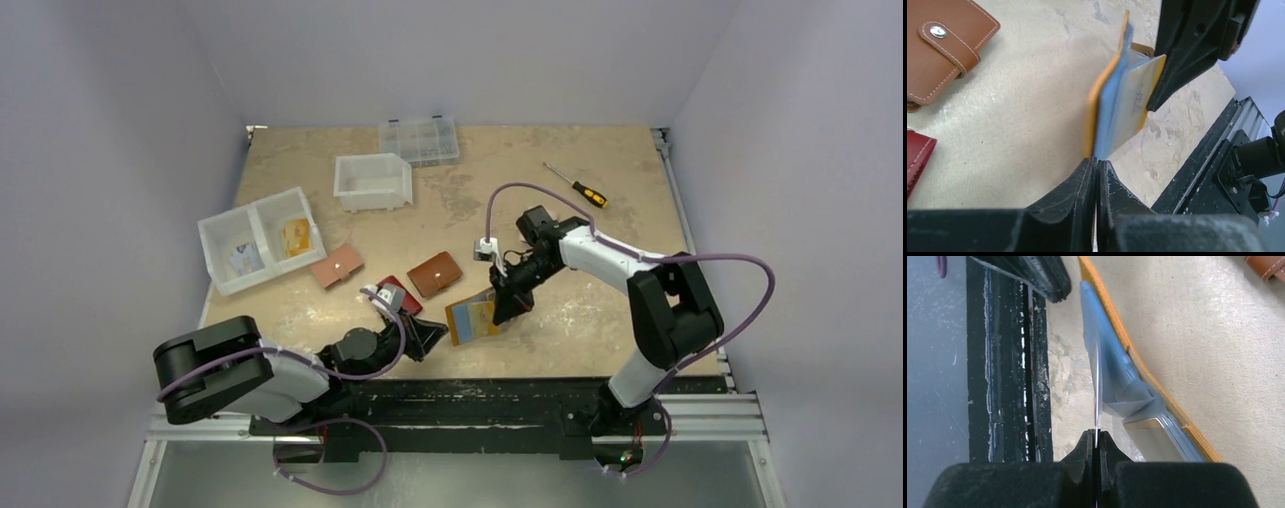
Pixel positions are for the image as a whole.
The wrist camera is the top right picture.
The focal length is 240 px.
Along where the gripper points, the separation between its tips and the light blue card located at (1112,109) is 0.037 m.
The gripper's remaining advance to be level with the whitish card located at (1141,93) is 0.070 m.
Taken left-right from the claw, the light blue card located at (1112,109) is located 0.009 m right.
